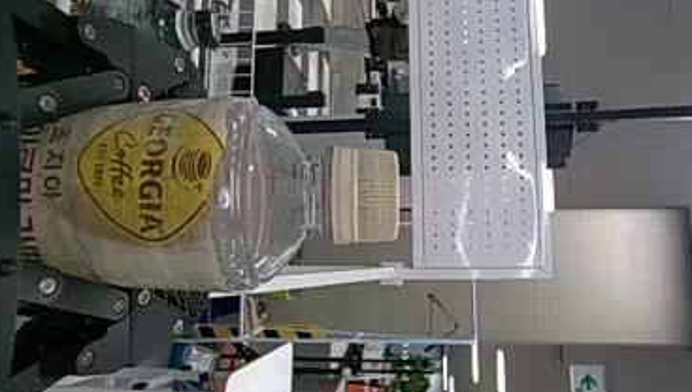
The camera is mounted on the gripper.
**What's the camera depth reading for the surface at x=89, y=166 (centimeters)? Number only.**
9.8

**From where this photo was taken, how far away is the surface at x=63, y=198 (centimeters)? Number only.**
9.9

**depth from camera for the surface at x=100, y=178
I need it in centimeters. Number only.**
9.7

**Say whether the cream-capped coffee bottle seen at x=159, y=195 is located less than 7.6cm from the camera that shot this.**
No.

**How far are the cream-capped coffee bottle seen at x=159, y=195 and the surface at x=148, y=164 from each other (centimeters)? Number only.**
0.8

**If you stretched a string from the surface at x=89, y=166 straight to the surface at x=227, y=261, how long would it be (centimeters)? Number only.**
3.9

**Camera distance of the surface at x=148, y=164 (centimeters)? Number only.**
9.6

